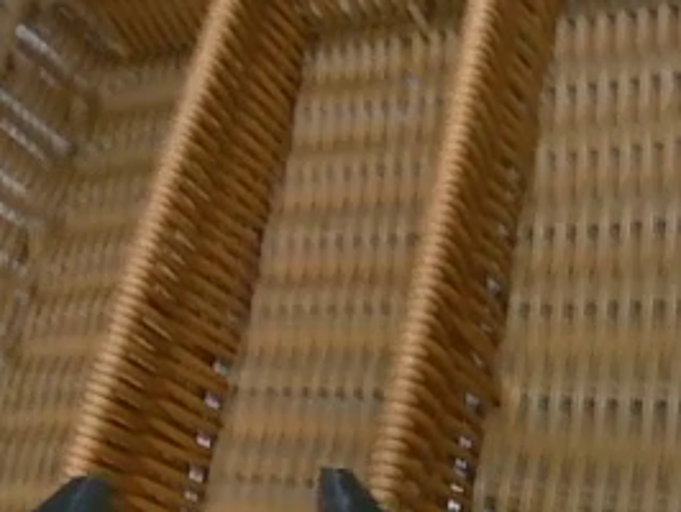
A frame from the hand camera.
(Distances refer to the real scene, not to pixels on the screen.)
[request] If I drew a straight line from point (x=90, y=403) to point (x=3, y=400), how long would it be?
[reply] 100 mm
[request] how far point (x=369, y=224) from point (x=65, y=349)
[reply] 115 mm
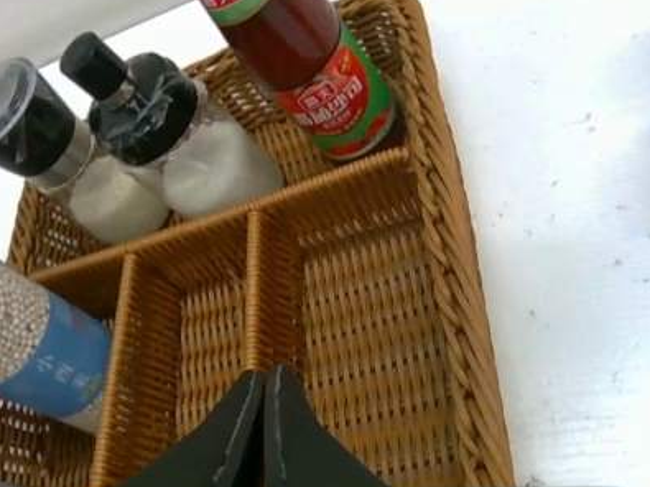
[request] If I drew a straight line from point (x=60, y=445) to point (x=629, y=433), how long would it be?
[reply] 314 mm
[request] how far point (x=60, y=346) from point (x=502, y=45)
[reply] 303 mm
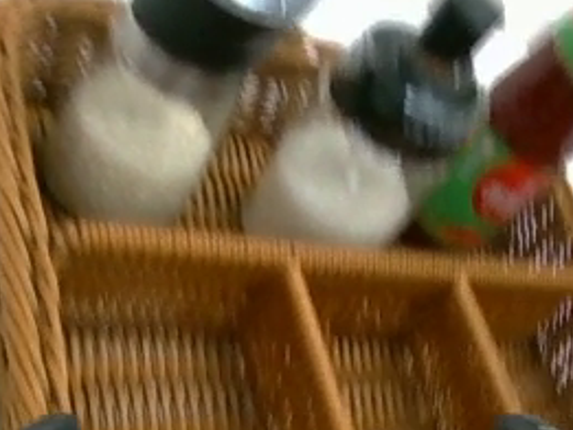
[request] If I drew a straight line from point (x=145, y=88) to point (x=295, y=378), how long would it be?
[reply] 115 mm
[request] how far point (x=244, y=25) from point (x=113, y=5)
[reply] 108 mm
